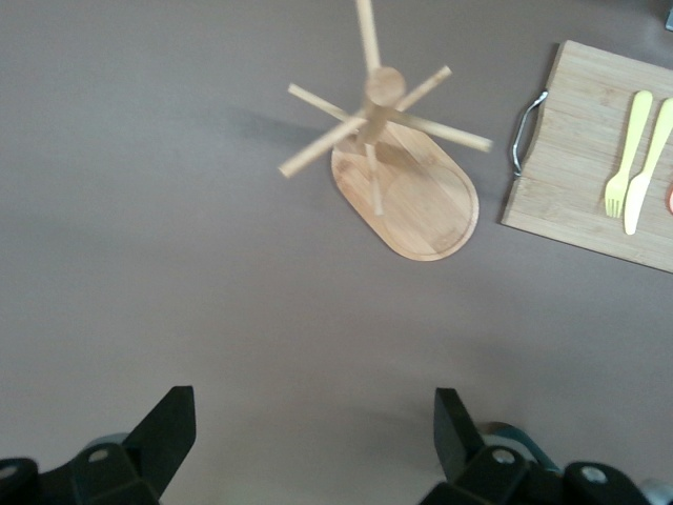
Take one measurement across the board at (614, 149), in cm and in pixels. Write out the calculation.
Physical size ≈ 23.8 cm
Edges: (586, 247), (640, 63)
Apparent size = √((640 − 586)² + (247 − 63)²) = 192 px
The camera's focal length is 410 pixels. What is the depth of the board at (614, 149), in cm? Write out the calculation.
Depth = focal length × physical size / apparent size = 410 × 23.8 / 192 = 50.8 cm
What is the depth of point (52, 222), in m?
0.56
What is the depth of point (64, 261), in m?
0.57
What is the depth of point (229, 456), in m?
0.60
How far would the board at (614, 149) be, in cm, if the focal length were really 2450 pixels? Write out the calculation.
Depth = focal length × physical size / apparent size = 2450 × 23.8 / 192 = 303.7 cm
